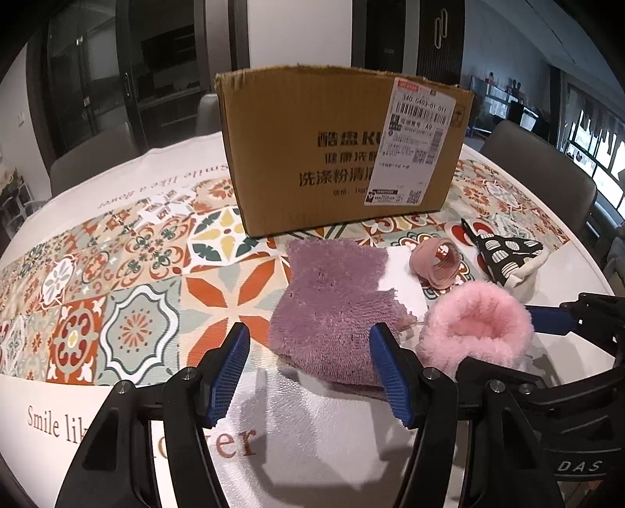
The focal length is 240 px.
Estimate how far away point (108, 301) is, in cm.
17.3
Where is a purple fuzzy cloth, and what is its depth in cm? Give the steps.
Location: (331, 304)
Opposite edges: (281, 297), (396, 323)
Apparent span = √((396 − 281)² + (323 − 297)²) = 118 px
Physical span ≈ 6.8 cm
Depth = focal length × physical span / apparent span = 240 × 6.8 / 118 = 13.8 cm
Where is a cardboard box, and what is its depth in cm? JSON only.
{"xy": [289, 122], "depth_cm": 15.0}
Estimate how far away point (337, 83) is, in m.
0.13
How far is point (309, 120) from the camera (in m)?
0.15
